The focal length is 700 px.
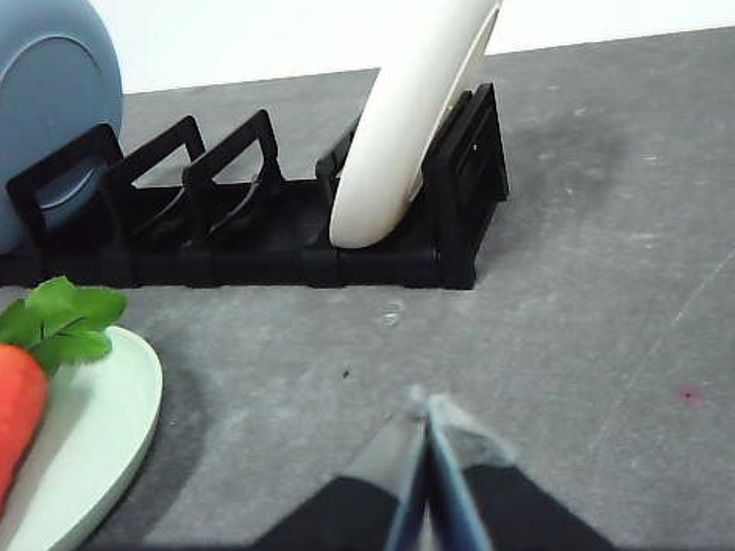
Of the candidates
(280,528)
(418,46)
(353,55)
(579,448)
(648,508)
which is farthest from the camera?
(353,55)

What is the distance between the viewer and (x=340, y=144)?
1.365ft

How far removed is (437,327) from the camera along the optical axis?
1.197ft

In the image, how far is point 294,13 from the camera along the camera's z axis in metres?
0.810

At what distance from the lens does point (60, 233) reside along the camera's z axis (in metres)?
0.524

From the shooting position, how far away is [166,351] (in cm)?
40.6

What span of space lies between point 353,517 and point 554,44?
0.725m

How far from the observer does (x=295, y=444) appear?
0.318 m

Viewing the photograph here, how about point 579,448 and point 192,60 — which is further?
point 192,60

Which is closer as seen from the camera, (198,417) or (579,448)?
(579,448)

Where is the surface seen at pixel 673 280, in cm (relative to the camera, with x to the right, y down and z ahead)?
(15.7, 0.2, 35.1)

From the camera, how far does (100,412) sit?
0.365 metres

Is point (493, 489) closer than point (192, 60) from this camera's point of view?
Yes

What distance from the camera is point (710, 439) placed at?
0.263m

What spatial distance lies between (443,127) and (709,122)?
0.235 metres

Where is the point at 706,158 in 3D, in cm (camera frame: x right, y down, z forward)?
(22.4, -7.8, 45.0)

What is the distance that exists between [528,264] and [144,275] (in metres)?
0.247

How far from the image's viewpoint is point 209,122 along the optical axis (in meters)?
0.765

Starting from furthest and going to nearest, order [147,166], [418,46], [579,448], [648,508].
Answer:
[147,166], [418,46], [579,448], [648,508]

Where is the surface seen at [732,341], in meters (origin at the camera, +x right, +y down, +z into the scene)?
(0.163, 0.029, 0.303)

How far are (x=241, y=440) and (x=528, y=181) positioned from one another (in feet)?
0.878

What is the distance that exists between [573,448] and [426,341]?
0.103 metres

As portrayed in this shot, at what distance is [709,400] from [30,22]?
0.439 m
